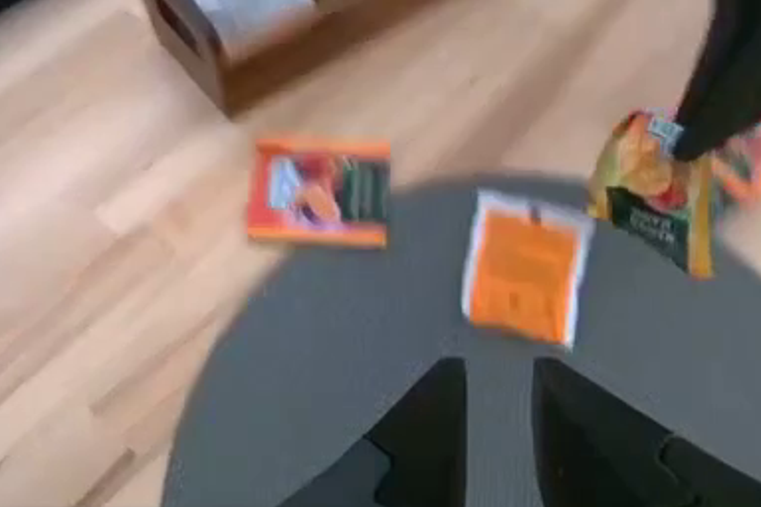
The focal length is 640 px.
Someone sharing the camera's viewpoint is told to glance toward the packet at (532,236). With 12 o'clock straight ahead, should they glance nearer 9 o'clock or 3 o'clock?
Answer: 3 o'clock
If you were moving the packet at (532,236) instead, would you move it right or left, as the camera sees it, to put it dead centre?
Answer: left
